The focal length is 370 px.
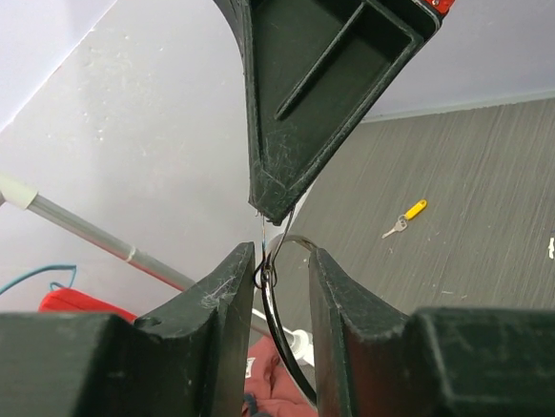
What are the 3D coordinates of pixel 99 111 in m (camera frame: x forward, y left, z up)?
(0.697, 0.330, 0.180)

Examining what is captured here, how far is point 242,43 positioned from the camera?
0.444 ft

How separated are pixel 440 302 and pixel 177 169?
0.56m

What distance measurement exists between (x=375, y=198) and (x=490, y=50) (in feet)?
1.13

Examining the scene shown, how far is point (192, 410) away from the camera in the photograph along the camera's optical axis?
0.06m

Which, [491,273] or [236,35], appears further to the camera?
[491,273]

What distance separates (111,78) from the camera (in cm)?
70.2

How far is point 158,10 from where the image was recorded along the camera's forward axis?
29.11 inches

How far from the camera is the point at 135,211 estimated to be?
2.446ft

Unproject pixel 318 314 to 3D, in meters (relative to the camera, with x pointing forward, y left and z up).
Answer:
(0.101, -0.011, -0.029)

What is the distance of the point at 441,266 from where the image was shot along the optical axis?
1.928 feet

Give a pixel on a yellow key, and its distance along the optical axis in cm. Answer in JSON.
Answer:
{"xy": [408, 216], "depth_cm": 68.5}

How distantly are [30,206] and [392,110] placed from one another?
2.640ft

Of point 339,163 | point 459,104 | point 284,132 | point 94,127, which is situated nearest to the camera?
point 284,132

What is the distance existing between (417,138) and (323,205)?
254 millimetres

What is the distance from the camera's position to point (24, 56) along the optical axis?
24.72 inches

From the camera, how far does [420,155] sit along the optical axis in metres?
0.75

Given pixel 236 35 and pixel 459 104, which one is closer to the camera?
pixel 236 35
